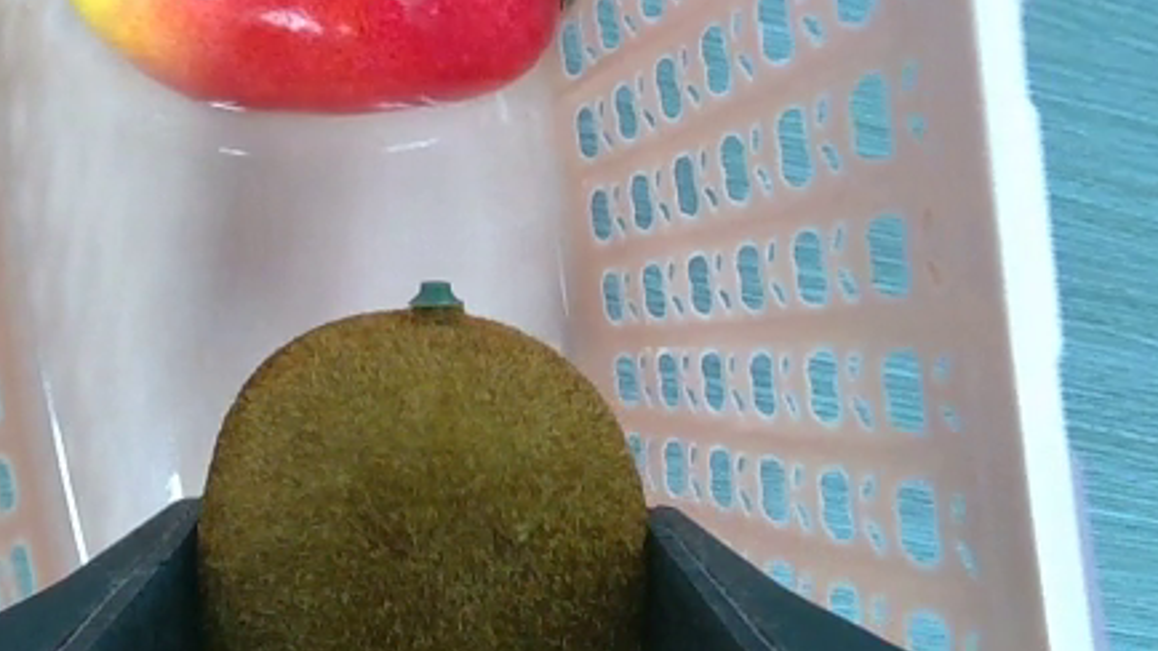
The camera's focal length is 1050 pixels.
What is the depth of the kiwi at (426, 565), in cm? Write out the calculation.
Physical size ≈ 5.2 cm
Opposite edges: (201, 565), (644, 565)
Size in pixels = 644 - 201 = 443 px
Depth = focal length × physical size / size in pixels = 1050 × 5.2 / 443 = 12.3 cm
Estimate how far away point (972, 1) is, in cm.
14.5
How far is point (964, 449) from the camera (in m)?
0.162
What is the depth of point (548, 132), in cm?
29.3
